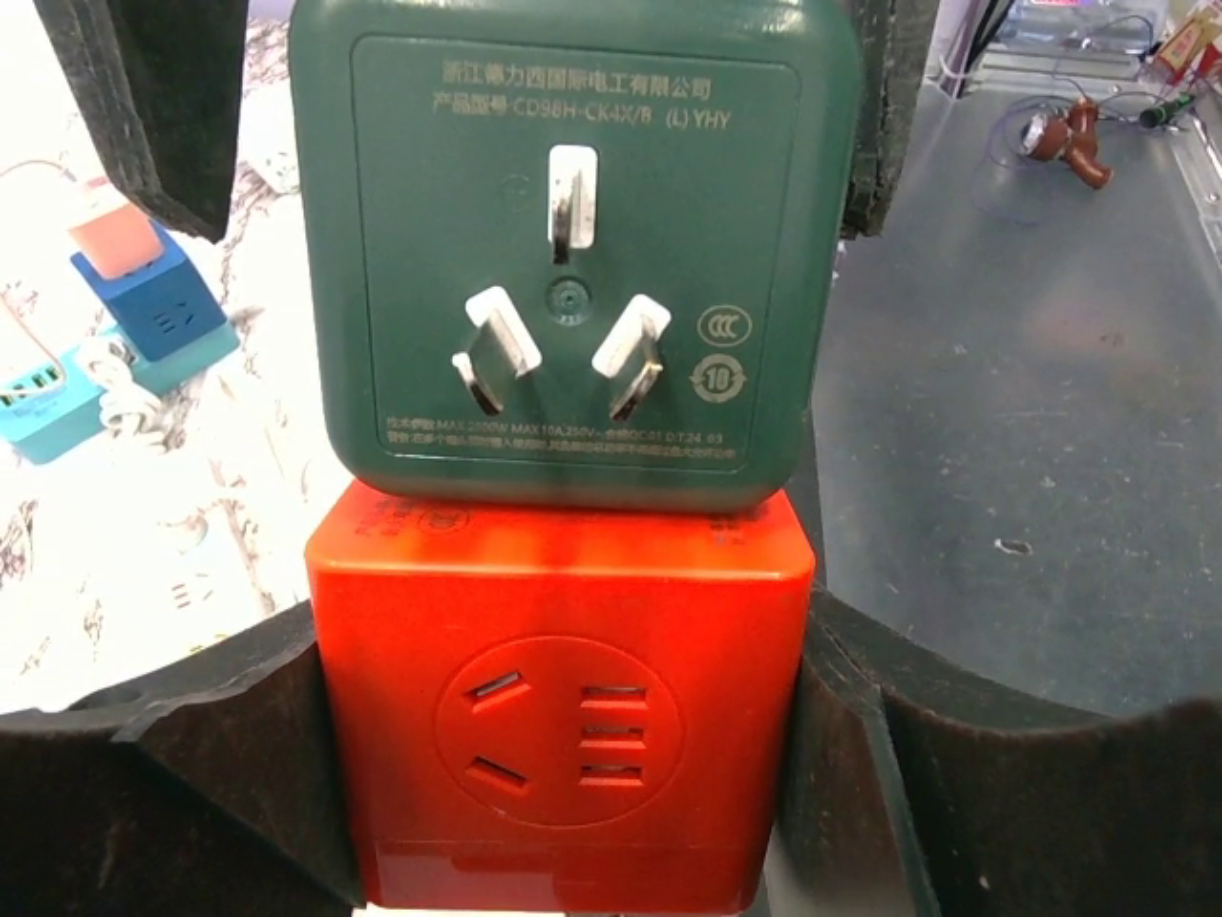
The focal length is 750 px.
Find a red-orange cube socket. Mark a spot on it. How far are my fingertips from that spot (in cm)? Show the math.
Where the fingertips would meet: at (583, 562), depth ~ 14.9 cm
Red-orange cube socket: at (569, 616), depth ~ 8.4 cm
Forward = object depth - fingertip depth = 8.4 - 14.9 = -6.5 cm
Right of the fingertips ~ 0.1 cm
Down from the fingertips ~ -0.2 cm
Straight-line distance = sqrt(forward**2 + right**2 + down**2) = sqrt((-6.5)**2 + 0.1**2 + (-0.2)**2) = 6.5 cm
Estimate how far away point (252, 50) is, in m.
0.742
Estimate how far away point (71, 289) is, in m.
0.583
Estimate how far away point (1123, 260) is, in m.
0.662
